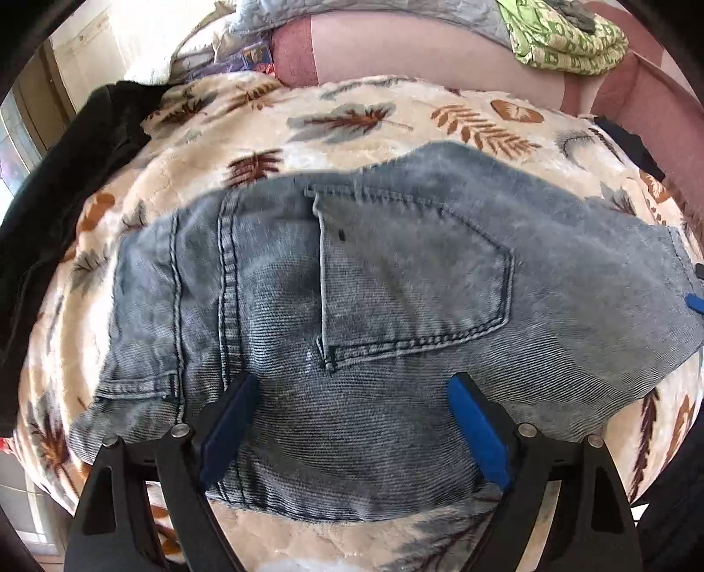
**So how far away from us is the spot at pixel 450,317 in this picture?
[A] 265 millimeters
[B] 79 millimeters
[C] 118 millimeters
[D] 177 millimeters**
[C]

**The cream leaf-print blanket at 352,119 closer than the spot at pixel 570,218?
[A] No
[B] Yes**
[A]

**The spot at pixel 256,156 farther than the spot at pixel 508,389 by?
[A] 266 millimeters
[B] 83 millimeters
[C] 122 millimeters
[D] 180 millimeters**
[C]

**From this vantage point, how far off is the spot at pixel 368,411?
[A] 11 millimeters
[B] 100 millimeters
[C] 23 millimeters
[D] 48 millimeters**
[B]

